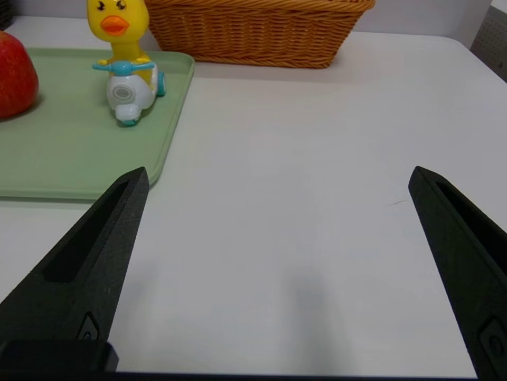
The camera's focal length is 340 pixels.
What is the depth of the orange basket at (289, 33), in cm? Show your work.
Real size: about 23.9 cm
Edge pixels: (153, 34), (348, 34)
Apparent size = 348 - 153 = 195 px
Depth = focal length * real size / apparent size = 340 * 23.9 / 195 = 41.7 cm
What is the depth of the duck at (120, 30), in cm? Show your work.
Real size: about 4.5 cm
Edge pixels: (92, 32), (145, 30)
Apparent size = sqrt((145 - 92)^2 + (32 - 30)^2) = 53 px
Depth = focal length * real size / apparent size = 340 * 4.5 / 53 = 28.9 cm
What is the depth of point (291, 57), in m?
0.44
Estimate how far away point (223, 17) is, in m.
0.39
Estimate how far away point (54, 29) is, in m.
0.53
